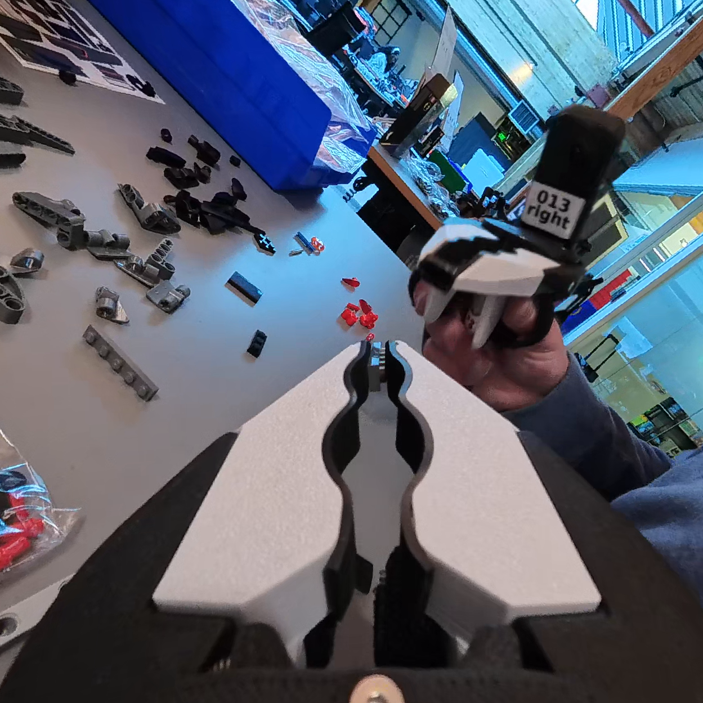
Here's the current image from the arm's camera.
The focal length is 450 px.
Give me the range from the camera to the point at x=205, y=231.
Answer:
~14.0 inches
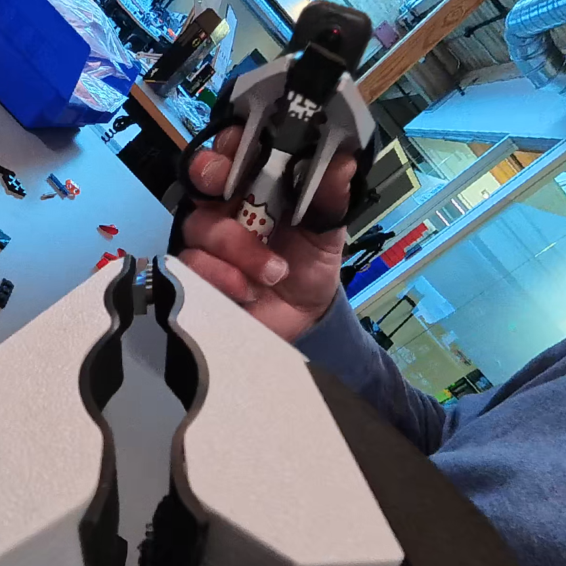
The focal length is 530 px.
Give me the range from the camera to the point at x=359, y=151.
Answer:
~10.8 inches
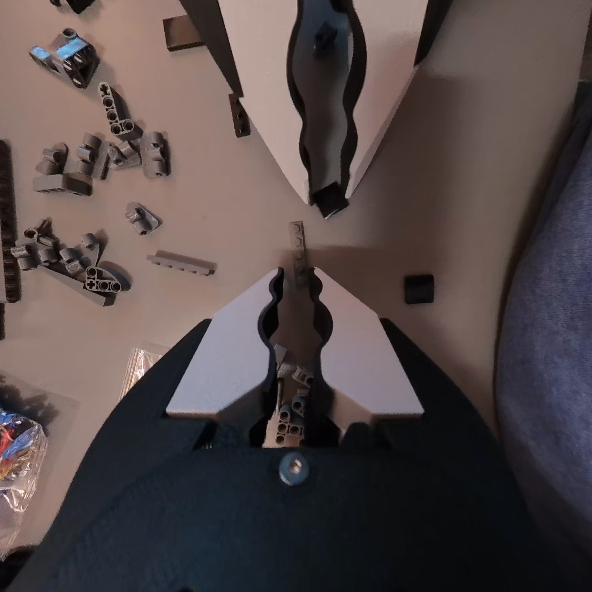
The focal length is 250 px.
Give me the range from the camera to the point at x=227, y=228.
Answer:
~6.2 inches
